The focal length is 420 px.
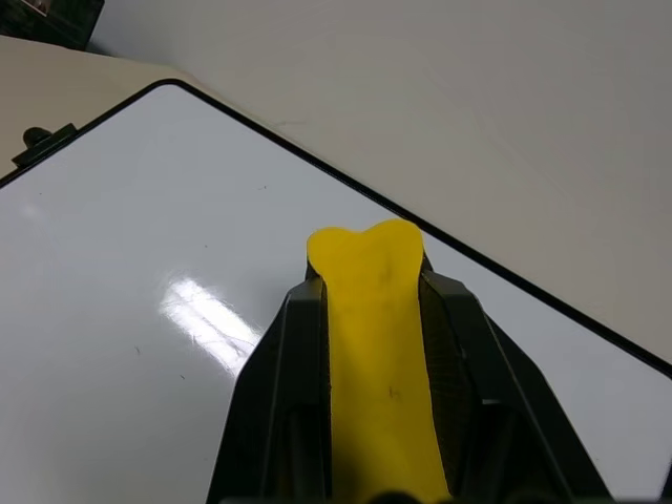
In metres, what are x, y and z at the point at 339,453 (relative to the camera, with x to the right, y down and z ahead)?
(0.002, 0.042, 0.086)

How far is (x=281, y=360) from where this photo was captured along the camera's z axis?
67 mm

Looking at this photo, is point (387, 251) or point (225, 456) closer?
point (225, 456)

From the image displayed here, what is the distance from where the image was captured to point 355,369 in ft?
0.304

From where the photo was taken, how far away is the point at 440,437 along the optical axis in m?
0.080

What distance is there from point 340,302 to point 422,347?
21 millimetres

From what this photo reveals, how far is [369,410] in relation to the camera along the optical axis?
0.089 metres

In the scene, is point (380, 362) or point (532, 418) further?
point (380, 362)

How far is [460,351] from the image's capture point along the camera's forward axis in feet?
0.221

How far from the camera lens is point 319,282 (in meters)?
0.097

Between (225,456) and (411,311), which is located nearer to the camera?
(225,456)

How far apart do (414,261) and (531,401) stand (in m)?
0.045

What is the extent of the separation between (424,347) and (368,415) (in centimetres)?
1.9

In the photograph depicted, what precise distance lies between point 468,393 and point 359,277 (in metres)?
0.042

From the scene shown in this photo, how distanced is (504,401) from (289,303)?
0.041m

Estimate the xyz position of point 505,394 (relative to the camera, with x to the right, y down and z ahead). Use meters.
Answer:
(0.027, 0.022, 0.063)

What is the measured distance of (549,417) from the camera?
0.062 m

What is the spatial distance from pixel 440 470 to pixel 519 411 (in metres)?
0.028

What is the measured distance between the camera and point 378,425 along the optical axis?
3.44 inches

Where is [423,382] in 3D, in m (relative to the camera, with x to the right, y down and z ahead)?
(0.020, 0.029, 0.090)

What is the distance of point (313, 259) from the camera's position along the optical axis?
0.342ft
